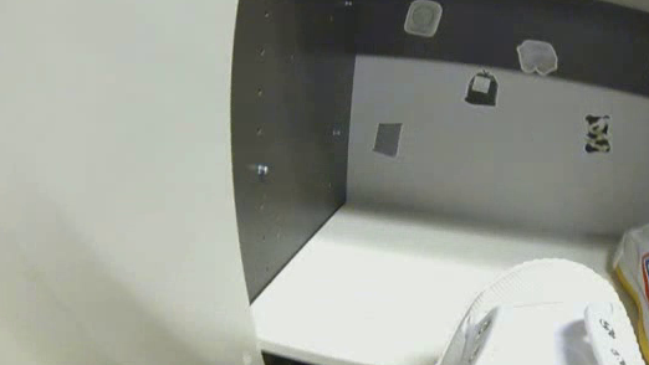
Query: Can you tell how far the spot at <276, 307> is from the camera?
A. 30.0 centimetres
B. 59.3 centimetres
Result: A
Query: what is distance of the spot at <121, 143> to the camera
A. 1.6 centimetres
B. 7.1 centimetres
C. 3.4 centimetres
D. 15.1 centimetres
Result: D
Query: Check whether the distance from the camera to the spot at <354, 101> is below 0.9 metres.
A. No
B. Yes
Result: B
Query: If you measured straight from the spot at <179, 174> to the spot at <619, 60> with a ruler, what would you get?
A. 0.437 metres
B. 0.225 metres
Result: A
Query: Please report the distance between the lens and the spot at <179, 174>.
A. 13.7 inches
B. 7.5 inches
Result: B
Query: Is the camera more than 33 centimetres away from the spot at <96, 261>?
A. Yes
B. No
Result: B
